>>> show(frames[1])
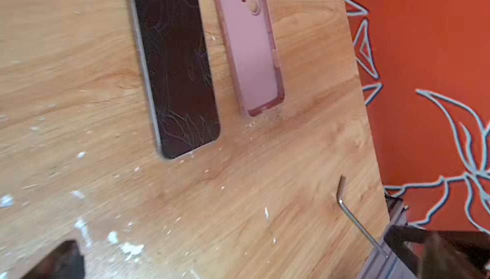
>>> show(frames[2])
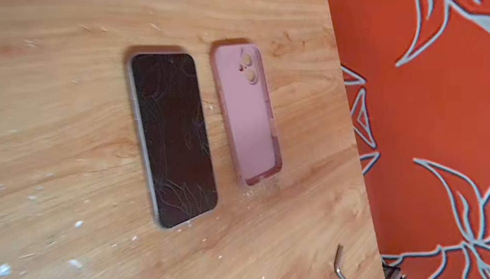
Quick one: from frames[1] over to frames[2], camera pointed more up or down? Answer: up
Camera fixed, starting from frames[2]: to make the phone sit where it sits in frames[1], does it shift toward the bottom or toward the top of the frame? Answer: toward the top
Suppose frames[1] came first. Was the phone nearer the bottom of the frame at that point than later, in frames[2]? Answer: no
